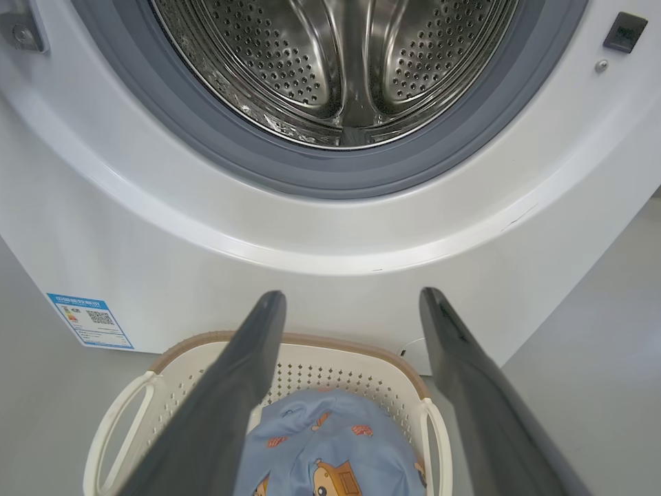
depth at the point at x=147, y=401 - 13.2 inches
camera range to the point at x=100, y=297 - 15.4 inches
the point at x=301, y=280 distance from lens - 13.9 inches
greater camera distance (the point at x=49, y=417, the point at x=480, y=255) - The point at x=49, y=417
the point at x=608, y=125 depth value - 9.1 inches
